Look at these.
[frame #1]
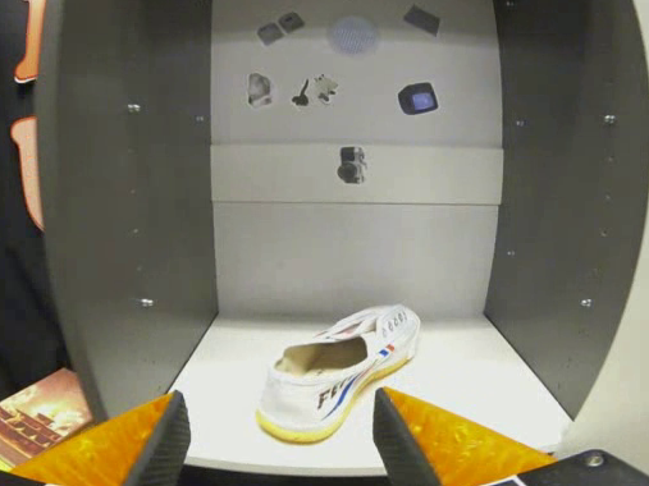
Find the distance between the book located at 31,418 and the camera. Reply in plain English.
Close to 48.6 cm.
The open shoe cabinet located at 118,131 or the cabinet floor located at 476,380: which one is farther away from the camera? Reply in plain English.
The cabinet floor is the more distant one.
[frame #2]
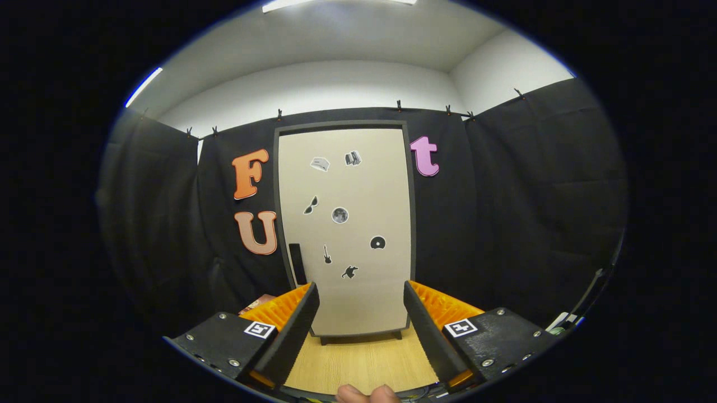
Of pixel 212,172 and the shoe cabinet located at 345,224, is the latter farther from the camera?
no
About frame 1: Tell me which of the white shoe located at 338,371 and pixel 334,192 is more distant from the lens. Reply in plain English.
The farther one is pixel 334,192.
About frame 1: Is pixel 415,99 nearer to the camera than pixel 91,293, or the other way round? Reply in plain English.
Pixel 91,293, I think.
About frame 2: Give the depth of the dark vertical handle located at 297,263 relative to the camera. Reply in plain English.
That's 51.8 cm.
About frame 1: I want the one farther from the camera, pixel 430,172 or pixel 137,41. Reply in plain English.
Pixel 430,172 is the more distant one.
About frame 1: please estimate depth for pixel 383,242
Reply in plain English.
Somewhere near 51.8 cm.
